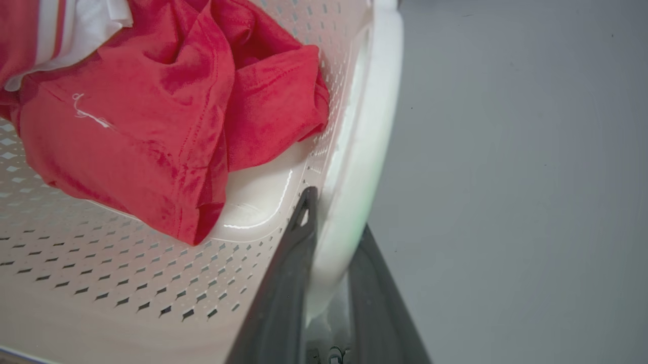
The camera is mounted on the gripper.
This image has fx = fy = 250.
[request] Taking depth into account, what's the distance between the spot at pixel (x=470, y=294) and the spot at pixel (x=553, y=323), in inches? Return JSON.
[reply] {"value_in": 6.1}
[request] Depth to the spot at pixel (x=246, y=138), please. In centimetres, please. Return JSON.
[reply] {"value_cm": 19.9}
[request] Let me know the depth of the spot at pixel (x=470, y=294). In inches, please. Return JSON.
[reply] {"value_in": 15.8}
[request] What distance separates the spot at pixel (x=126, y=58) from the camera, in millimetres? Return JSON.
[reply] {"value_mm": 176}
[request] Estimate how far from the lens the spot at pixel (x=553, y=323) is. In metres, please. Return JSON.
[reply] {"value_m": 0.397}
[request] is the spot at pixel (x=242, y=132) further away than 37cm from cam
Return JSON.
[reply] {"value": false}
